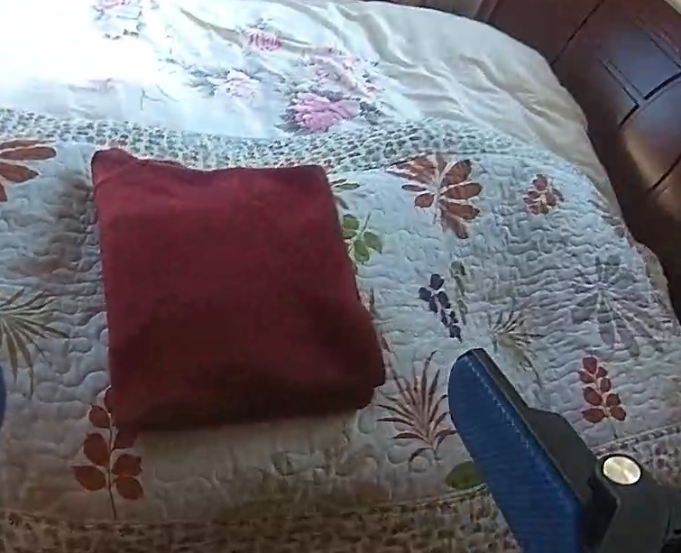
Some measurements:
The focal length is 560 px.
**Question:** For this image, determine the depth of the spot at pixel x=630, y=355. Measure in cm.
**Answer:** about 70.5cm

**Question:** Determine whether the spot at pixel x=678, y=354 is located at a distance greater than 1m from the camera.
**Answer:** no

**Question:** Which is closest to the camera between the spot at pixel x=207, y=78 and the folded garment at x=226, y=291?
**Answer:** the folded garment at x=226, y=291

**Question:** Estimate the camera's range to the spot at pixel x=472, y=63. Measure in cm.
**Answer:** about 133.4cm

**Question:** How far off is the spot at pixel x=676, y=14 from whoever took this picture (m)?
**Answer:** about 1.145m

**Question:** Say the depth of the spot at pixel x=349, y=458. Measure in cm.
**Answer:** about 48.6cm

